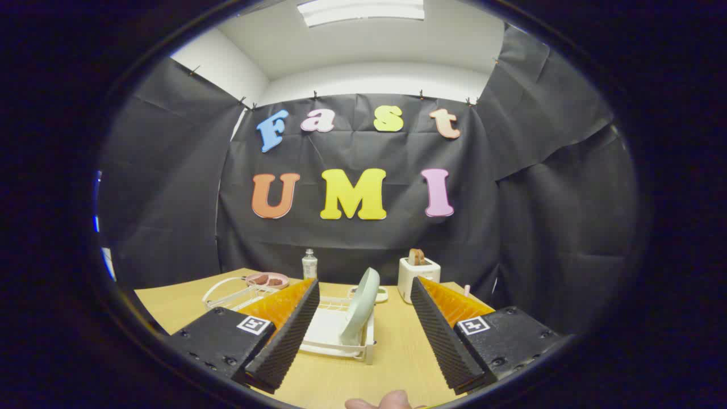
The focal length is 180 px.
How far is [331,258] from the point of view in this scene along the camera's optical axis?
92.4 cm

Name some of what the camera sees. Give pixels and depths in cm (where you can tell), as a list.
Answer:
- white dish rack (335,335): 33.1 cm
- wire basket (233,292)
- table (397,363)
- pale green plate (362,307)

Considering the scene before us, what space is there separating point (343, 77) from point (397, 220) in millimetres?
1511

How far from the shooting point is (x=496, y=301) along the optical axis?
2.481ft

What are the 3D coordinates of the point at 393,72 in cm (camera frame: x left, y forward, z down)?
(-23.4, 122.5, -145.8)

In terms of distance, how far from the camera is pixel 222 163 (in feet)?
3.053

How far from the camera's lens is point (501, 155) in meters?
0.822

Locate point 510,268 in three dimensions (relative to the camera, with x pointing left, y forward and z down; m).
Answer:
(-0.776, 0.721, 0.379)

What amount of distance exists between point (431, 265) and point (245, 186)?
1.160 m

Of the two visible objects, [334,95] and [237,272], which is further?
[334,95]

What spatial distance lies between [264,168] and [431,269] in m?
1.121

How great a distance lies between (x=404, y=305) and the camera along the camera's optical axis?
52.4 cm

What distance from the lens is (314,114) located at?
1.067 meters

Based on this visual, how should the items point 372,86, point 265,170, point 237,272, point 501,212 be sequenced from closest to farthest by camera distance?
point 237,272 → point 501,212 → point 265,170 → point 372,86

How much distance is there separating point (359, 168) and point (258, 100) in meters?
1.377

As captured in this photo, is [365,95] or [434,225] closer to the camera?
[434,225]

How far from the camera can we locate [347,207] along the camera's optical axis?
981 mm

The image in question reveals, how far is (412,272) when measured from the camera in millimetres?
575
